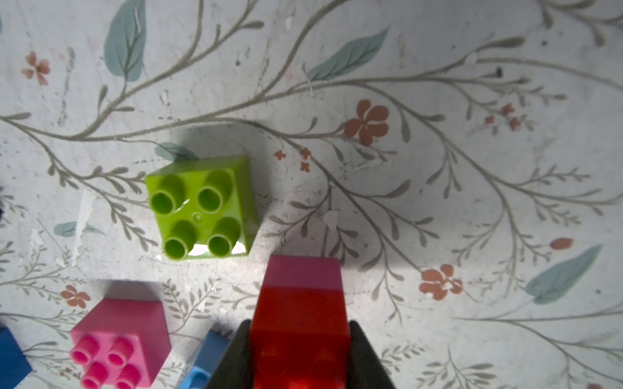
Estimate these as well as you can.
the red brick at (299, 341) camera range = 79 mm
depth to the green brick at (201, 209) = 82 mm
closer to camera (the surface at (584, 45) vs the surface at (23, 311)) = The surface at (584, 45)
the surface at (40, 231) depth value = 114 mm
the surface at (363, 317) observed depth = 125 mm
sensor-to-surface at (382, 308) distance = 123 mm
